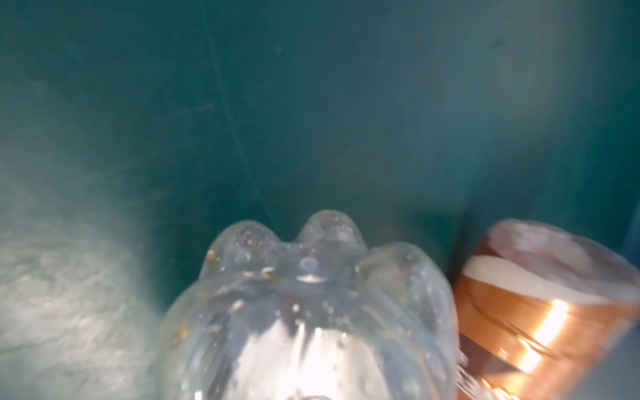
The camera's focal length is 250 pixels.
Give me the depth of the spot at pixel <364, 68>.
(a) 90mm (b) 57mm (c) 142mm (d) 36mm
Answer: (a) 90mm
Can you tell how far the spot at pixel <407, 240> is from the camera?
(a) 89mm (b) 127mm
Answer: (b) 127mm
Report the depth value at the spot at pixel <91, 194>.
(a) 29mm (b) 94mm (c) 63mm (d) 43mm
Answer: (c) 63mm
Find the distance between the spot at pixel <407, 240> and the spot at pixel <478, 122>.
(a) 163mm (b) 60mm (c) 99mm (d) 37mm
Answer: (b) 60mm
how far away is the spot at pixel <262, 211> from the camera in this shot
(a) 53mm (b) 143mm (c) 87mm
Answer: (c) 87mm
Please determine how far apart the spot at pixel <262, 211> and the spot at pixel <410, 56> are.
(a) 75mm (b) 155mm (c) 36mm (d) 17mm
Answer: (a) 75mm
Along the optical axis, what's the offset from the spot at pixel <147, 34> to the spot at pixel <410, 56>?
(a) 37mm (b) 20mm (c) 11mm
Answer: (a) 37mm
distance camera the spot at pixel <478, 122>
(a) 71mm (b) 125mm
Answer: (b) 125mm
